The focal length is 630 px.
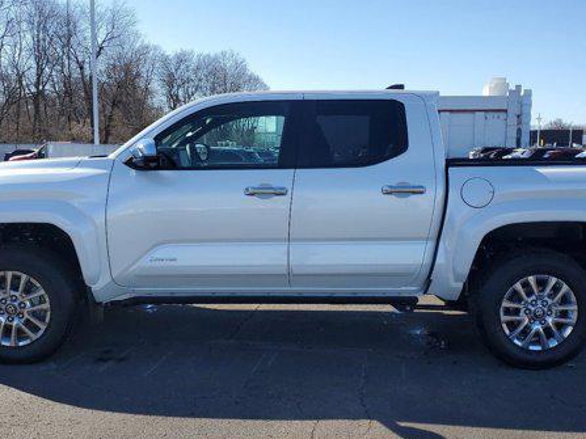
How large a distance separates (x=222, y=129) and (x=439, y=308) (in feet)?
7.74

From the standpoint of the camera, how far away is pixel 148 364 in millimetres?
4805

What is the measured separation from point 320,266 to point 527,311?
62.8 inches

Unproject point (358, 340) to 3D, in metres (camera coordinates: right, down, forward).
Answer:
(0.57, 1.05, 5.41)

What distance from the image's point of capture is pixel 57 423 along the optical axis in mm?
3782

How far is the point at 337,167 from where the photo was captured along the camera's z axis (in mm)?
4729

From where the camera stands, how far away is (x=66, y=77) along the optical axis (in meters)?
64.7

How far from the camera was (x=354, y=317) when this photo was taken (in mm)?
6162

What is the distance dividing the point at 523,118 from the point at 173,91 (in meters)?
40.1

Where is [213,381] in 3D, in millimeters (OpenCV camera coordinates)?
(-569, 1158, 4426)

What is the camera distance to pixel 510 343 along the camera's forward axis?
4.64 m

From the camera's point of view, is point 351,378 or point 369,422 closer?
point 369,422

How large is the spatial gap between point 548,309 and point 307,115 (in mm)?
2344

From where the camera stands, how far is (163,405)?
403 cm

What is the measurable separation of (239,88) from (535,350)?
71208 mm

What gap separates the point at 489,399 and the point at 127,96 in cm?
5670

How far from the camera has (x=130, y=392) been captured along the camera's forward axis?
14.0 ft

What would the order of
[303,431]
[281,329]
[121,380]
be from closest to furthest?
[303,431]
[121,380]
[281,329]

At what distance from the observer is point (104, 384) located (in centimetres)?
440

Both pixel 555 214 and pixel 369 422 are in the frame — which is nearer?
pixel 369 422

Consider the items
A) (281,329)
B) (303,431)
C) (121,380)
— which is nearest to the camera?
(303,431)

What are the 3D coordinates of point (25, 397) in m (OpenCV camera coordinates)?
(-1.79, 1.19, 4.18)
